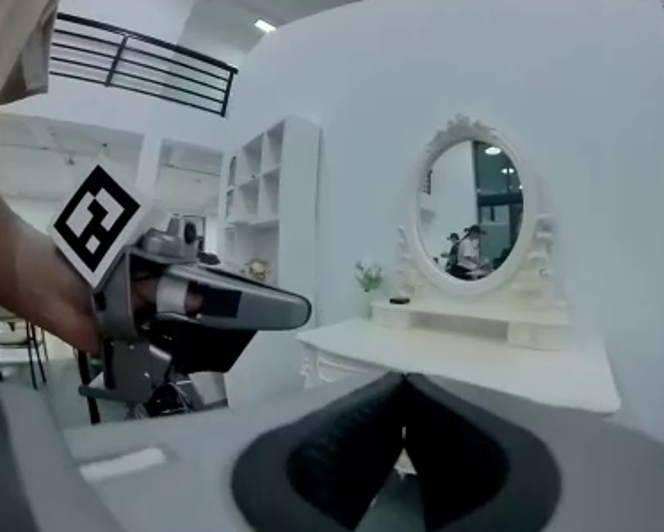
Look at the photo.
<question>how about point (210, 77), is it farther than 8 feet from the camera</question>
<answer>yes</answer>
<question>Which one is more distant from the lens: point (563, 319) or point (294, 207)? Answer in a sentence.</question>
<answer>Given point (563, 319) and point (294, 207), the farther one from the lens is point (294, 207).</answer>
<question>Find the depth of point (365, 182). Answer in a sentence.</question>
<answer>In this image, the depth of point (365, 182) is roughly 4.6 feet.</answer>
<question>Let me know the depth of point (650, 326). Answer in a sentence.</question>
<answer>The photo places point (650, 326) at a depth of 1.5 feet.</answer>
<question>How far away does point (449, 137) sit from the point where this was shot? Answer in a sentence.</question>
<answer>From the viewpoint of this photo, point (449, 137) is 3.1 feet away.</answer>
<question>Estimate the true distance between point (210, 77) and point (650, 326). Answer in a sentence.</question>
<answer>The distance separating point (210, 77) and point (650, 326) is roughly 15.9 feet.</answer>
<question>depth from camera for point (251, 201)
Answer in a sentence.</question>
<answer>Point (251, 201) sits 6.5 feet from the camera.</answer>
